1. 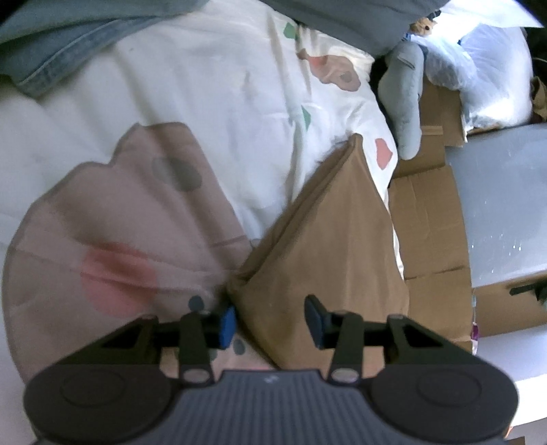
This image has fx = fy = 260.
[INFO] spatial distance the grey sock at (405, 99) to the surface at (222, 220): 481 mm
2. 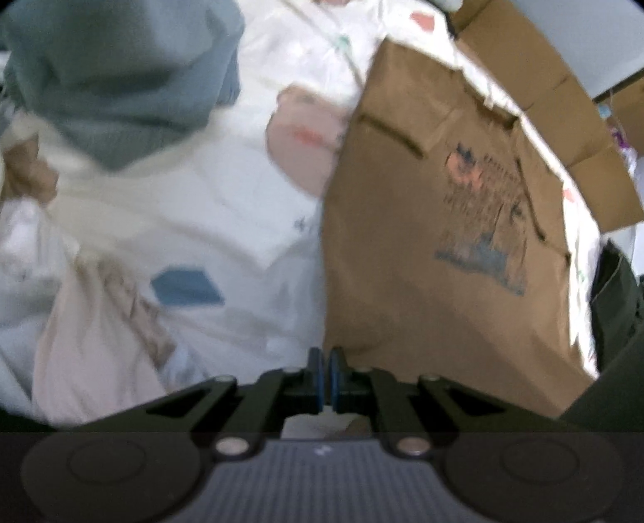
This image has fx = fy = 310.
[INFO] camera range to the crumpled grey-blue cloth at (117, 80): 184 mm
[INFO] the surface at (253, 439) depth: 59 mm
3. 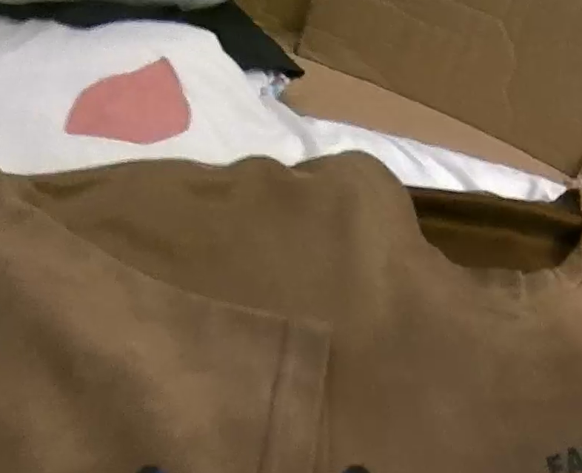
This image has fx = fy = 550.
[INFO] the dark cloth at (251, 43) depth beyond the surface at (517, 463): 227 mm
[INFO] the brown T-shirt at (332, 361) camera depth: 217 mm
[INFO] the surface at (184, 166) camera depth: 262 mm
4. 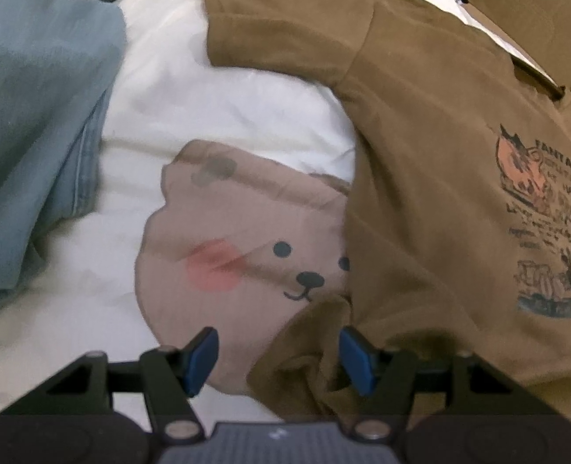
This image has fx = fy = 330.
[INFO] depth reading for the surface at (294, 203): 218 mm
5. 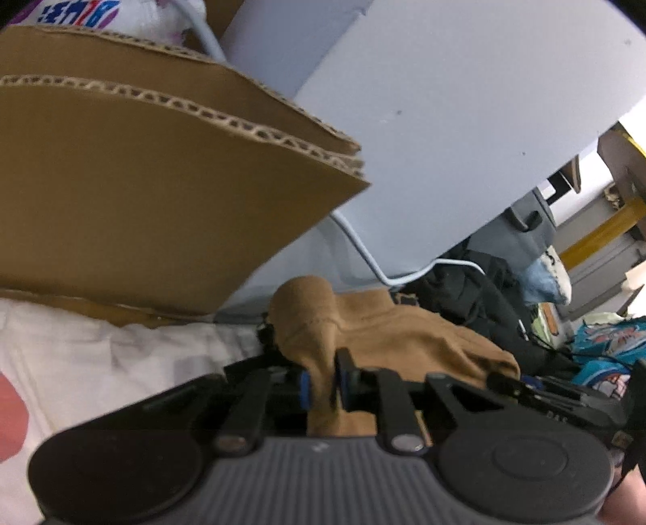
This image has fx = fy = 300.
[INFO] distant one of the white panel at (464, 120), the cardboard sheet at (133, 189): the white panel
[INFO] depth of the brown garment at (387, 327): 196 mm
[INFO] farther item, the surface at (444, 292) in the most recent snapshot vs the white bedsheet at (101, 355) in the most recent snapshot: the surface at (444, 292) in the most recent snapshot
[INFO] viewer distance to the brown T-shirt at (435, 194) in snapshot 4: 224 mm
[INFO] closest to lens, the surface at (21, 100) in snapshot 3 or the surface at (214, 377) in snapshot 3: the surface at (214, 377) in snapshot 3
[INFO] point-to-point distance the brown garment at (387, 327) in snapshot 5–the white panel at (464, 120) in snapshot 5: 146 mm
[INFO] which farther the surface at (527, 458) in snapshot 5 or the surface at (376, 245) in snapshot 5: the surface at (376, 245) in snapshot 5
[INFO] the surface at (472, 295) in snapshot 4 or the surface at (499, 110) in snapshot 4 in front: the surface at (472, 295) in snapshot 4
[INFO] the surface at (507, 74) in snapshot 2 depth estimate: 638 mm
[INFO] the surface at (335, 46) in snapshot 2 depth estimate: 406 mm
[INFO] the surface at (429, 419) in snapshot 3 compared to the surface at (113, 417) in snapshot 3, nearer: the surface at (113, 417) in snapshot 3
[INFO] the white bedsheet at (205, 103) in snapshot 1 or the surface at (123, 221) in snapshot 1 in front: the surface at (123, 221) in snapshot 1
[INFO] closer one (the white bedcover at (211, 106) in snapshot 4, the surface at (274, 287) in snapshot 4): the surface at (274, 287) in snapshot 4
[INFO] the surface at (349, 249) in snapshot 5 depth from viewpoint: 236 mm
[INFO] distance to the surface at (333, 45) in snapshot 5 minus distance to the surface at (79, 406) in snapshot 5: -40 mm
